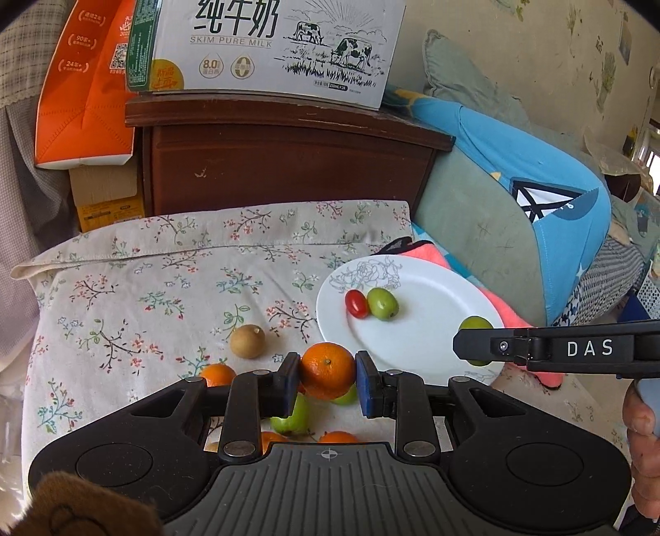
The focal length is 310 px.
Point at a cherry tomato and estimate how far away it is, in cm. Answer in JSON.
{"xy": [356, 302], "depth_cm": 29.9}
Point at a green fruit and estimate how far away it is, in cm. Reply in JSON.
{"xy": [383, 306], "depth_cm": 29.3}
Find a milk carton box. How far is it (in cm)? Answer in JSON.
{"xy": [317, 49], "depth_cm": 33.1}
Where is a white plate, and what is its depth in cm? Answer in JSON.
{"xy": [434, 298], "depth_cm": 34.3}
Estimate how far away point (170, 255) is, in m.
0.329
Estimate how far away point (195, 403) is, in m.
0.079
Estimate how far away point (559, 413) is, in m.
0.253
